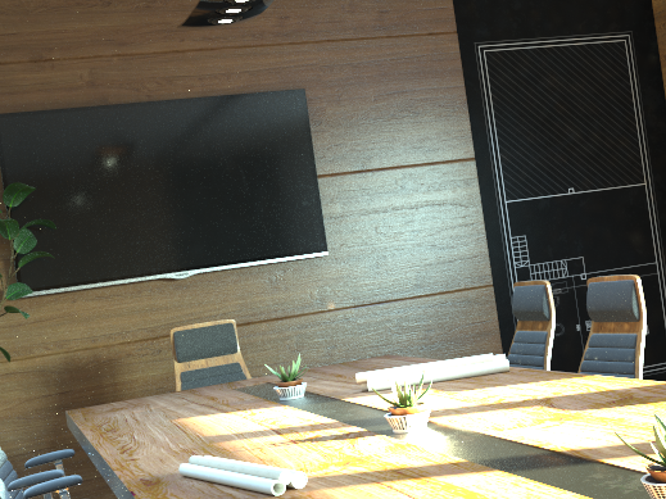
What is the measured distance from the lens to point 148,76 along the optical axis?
763 centimetres

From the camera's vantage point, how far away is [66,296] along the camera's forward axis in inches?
292

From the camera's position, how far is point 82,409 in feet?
19.4

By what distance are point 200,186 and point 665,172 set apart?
3706mm

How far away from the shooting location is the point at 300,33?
7.94 meters

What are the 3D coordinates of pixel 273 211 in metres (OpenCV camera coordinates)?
(-0.40, -0.26, 7.75)

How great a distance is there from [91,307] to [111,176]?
0.85m

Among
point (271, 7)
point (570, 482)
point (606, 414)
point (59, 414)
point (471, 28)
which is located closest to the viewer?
point (570, 482)

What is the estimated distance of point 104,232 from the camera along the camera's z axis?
292 inches

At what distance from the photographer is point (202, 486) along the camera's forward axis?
3.12 meters

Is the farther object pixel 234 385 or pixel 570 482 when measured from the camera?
pixel 234 385

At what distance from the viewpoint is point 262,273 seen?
306 inches

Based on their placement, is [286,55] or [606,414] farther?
[286,55]

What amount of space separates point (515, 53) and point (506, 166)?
86 centimetres

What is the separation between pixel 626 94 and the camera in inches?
345

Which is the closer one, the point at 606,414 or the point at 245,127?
the point at 606,414

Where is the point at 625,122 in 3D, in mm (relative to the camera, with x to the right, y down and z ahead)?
(2286, -994, 8754)

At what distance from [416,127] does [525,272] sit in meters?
1.37

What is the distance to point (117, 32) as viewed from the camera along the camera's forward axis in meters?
7.59

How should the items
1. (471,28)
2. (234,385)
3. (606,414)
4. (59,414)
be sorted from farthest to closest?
1. (471,28)
2. (59,414)
3. (234,385)
4. (606,414)

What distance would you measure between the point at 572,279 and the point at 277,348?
93.5 inches

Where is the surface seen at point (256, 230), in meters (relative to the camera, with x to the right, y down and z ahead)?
(-0.51, -0.13, 7.71)

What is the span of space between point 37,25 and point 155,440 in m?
4.05
